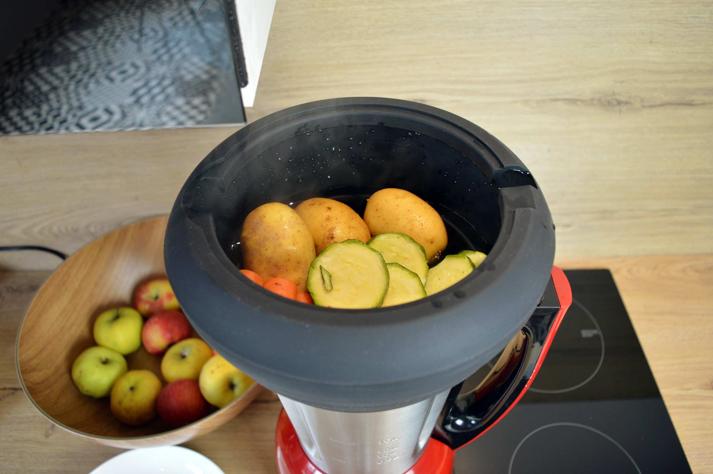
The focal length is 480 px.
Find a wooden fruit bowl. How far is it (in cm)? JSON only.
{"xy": [73, 334], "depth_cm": 58.9}
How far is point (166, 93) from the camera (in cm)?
53.7
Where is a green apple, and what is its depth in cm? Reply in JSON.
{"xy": [97, 370], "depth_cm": 55.5}
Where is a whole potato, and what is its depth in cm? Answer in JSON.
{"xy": [277, 243], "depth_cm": 35.9}
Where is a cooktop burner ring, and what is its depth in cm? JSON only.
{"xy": [598, 365], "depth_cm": 61.3}
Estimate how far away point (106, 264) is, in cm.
62.6
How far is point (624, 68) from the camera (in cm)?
54.5
